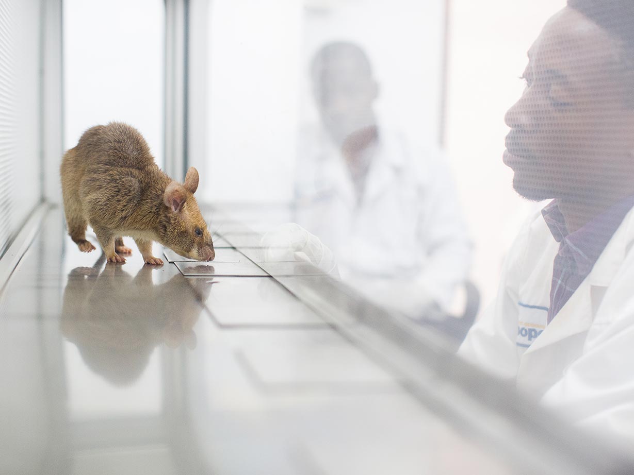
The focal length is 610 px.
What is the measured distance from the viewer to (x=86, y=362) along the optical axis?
3.60 ft

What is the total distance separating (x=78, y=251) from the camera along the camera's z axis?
2547 millimetres

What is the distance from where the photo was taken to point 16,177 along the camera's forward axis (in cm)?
310

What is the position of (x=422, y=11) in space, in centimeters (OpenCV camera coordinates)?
(19, -41, 110)

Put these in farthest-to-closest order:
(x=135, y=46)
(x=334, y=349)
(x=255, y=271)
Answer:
(x=135, y=46) > (x=255, y=271) > (x=334, y=349)

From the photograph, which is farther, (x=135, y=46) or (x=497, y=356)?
(x=135, y=46)

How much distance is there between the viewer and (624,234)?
0.71 metres

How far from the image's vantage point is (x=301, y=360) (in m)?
1.14

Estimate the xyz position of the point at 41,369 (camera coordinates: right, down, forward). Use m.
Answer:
(-0.48, 0.23, 1.06)

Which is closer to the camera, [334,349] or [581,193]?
[581,193]

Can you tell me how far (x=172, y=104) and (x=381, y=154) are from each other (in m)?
3.25

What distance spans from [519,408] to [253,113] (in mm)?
2318

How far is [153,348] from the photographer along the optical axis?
120cm

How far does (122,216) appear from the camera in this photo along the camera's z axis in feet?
7.17

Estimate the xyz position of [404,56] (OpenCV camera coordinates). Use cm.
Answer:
(16, -34, 115)

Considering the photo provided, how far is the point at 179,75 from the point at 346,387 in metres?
3.74

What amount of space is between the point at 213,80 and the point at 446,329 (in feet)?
10.3

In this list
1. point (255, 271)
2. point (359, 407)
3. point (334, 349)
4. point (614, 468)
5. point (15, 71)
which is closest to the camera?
point (614, 468)

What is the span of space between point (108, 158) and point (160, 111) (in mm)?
2384

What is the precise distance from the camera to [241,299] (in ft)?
5.61

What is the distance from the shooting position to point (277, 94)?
260cm

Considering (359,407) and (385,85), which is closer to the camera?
(359,407)

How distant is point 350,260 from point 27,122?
2688 millimetres
